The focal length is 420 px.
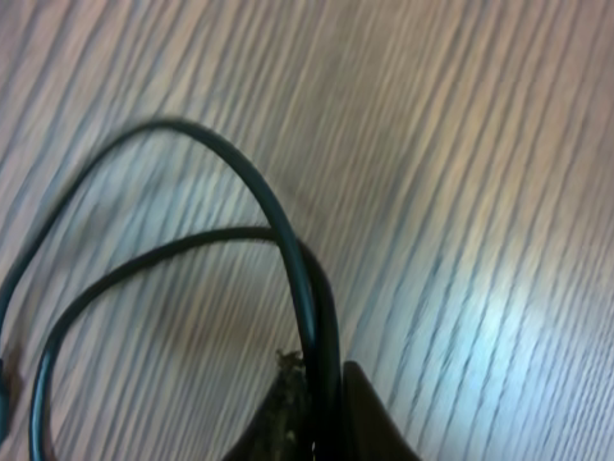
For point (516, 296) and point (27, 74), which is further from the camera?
point (516, 296)

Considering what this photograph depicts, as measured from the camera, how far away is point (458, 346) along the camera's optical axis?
0.181 m

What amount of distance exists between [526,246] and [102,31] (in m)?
0.197

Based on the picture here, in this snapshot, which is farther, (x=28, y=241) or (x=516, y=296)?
(x=516, y=296)

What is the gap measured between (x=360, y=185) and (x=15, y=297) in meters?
0.139

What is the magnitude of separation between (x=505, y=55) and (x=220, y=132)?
12.9 cm

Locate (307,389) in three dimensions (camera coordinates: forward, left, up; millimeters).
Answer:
(78, 0, -30)

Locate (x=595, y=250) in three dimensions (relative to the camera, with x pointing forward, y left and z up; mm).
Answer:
(187, -136, -9)

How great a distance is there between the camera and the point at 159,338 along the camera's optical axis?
0.168 m

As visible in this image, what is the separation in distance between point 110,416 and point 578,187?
0.736ft

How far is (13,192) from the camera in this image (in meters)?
0.160

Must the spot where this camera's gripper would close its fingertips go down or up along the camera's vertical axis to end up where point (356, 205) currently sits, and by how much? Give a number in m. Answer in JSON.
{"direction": "up", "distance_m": 0.045}

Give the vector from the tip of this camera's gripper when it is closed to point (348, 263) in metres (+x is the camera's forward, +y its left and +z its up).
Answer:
(0.080, -0.012, 0.021)

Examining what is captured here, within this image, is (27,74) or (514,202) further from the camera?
(514,202)

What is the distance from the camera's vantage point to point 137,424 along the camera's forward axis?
16.9 cm

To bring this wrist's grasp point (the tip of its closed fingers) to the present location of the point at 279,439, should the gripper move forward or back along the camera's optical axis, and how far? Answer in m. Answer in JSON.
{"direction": "back", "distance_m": 0.035}

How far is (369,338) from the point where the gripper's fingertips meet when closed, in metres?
0.086

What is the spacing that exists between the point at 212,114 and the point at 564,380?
198 mm

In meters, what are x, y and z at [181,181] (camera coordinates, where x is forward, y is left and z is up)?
(0.166, 0.049, 0.019)

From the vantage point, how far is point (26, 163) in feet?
0.525

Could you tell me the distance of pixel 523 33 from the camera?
0.585 feet

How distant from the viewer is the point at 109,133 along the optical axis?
163mm

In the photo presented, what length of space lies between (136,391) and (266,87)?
0.131 metres

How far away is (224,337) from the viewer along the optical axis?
0.560 ft

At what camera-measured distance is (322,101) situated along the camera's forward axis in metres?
0.171
